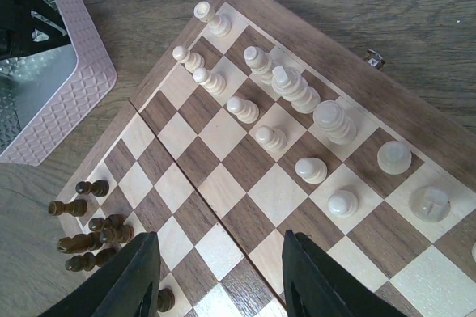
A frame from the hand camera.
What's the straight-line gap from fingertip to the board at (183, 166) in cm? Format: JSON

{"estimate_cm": 16.0}

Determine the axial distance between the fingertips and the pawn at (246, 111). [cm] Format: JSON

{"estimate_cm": 13.3}

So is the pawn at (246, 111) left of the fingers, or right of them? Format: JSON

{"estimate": "right"}

